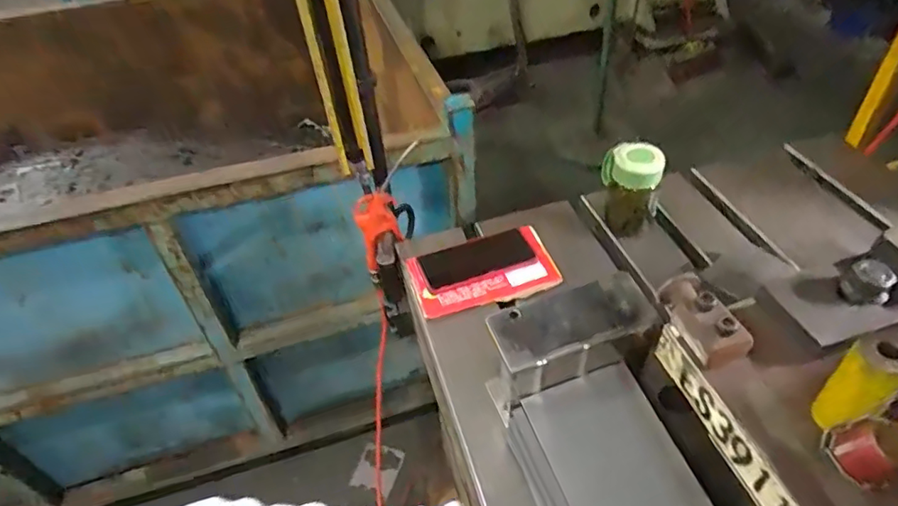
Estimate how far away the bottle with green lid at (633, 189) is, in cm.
81.7
